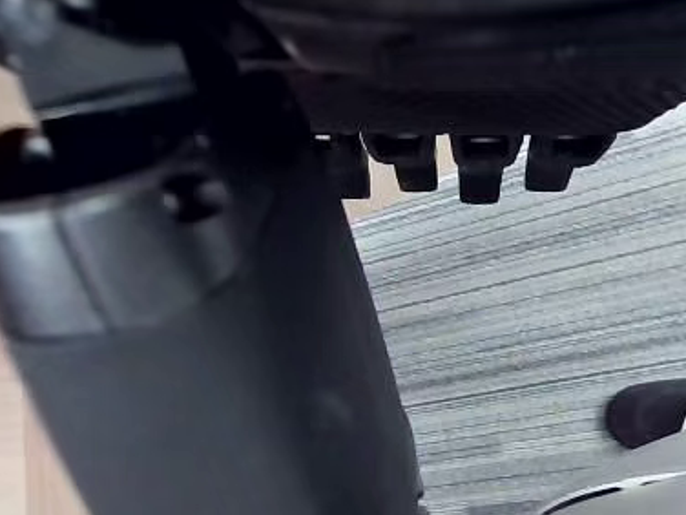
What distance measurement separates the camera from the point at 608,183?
0.57m

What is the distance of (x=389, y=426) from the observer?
67 millimetres

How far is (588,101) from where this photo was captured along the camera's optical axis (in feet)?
0.22

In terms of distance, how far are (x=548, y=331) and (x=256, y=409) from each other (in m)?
0.57

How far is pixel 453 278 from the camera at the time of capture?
2.108 feet

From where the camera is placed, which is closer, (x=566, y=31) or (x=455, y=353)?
(x=566, y=31)

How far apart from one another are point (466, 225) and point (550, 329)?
6.24 inches

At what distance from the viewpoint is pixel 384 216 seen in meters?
0.70

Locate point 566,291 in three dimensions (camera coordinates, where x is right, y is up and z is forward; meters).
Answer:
(0.244, -0.036, 0.574)

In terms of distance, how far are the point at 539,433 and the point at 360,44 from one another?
586mm

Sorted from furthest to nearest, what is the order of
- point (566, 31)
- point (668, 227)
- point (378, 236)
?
point (378, 236) > point (668, 227) > point (566, 31)

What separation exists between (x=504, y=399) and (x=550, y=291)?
0.13 meters

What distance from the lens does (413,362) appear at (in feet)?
2.12

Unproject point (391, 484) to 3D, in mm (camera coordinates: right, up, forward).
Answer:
(6, -28, 67)

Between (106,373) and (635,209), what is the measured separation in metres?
0.60

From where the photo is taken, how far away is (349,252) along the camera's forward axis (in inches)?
2.52

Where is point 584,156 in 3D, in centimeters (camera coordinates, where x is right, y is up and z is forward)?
(4.8, 2.1, 10.6)

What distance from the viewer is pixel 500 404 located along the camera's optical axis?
587 millimetres

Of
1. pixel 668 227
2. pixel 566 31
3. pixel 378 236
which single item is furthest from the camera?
pixel 378 236

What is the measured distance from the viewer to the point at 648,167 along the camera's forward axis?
1.817 feet

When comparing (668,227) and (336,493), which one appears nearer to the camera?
(336,493)

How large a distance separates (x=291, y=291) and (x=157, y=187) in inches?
0.58

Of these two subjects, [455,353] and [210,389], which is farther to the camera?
[455,353]
